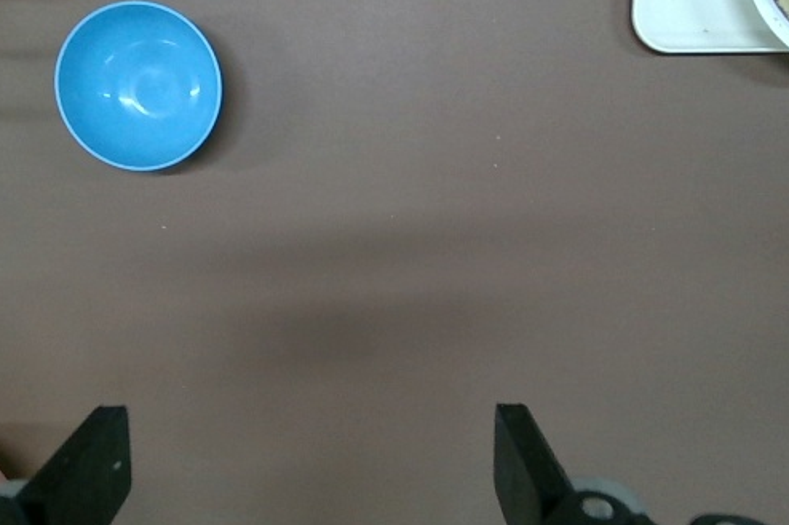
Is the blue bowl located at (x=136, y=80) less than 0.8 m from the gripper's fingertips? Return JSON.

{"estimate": true}

